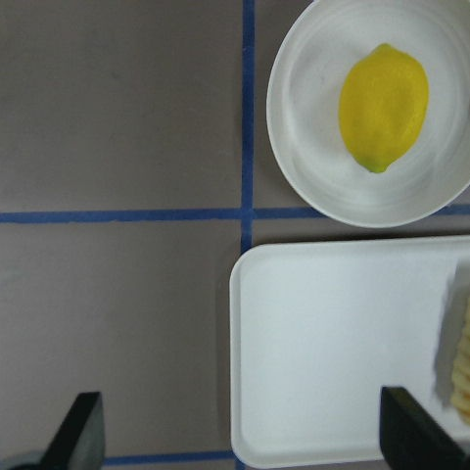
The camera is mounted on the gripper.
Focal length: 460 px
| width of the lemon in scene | 0.066 meters |
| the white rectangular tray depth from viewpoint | 0.426 meters |
